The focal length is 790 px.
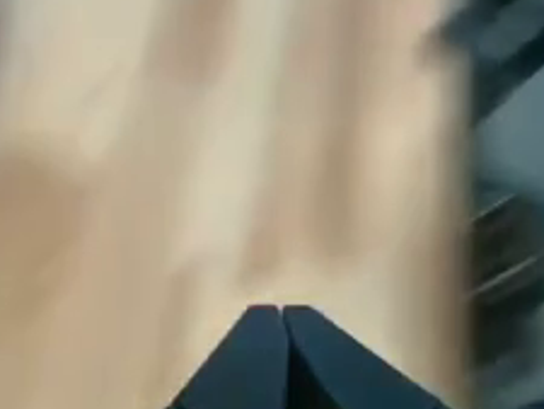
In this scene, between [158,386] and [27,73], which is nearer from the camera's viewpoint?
[158,386]

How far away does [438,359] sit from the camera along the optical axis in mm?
381

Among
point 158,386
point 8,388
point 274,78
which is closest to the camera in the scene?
point 8,388

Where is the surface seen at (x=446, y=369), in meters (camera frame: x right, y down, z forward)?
(0.082, 0.079, 0.380)

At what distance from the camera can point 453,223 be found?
1.428 feet

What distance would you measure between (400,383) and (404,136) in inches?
14.95

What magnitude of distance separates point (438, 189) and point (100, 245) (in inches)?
7.99

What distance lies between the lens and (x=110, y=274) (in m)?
0.320

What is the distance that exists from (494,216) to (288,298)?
16.5cm

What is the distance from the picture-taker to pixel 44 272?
1.008 ft

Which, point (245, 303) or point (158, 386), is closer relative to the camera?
point (158, 386)

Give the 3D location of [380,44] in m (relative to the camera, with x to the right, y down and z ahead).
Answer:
(0.065, -0.097, 0.485)

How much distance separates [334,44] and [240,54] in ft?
0.226

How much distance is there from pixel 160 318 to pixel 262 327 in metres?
0.230

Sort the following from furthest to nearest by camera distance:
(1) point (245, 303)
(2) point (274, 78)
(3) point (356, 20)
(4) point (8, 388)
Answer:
1. (3) point (356, 20)
2. (2) point (274, 78)
3. (1) point (245, 303)
4. (4) point (8, 388)

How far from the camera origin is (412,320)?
386 mm

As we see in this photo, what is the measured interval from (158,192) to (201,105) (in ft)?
0.200

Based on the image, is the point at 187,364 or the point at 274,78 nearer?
the point at 187,364

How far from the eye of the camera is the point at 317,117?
1.399 feet

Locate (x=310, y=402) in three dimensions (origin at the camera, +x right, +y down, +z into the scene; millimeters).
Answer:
(4, 21, 84)

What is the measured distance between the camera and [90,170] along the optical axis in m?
0.342

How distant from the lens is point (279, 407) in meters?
0.075

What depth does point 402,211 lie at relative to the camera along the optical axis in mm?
420
